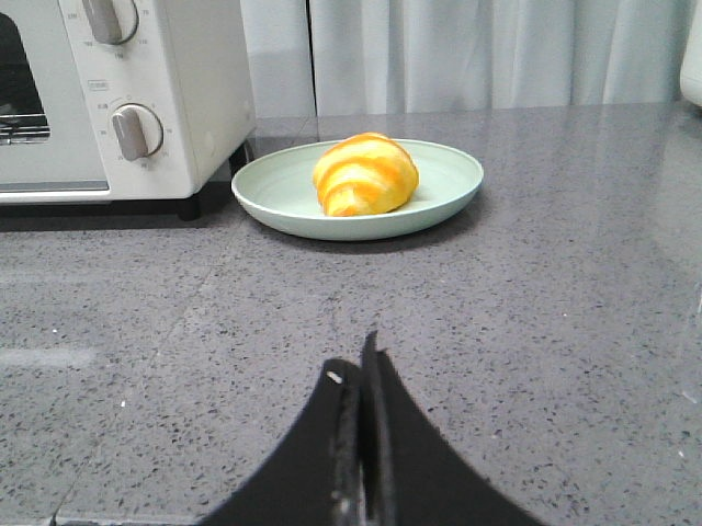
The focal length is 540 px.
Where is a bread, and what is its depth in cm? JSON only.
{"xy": [364, 174], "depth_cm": 39.2}
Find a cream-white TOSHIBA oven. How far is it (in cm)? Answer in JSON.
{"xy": [199, 99], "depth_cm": 40.2}
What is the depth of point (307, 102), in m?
0.74
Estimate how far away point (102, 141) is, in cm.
38.0
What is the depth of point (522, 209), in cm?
41.4
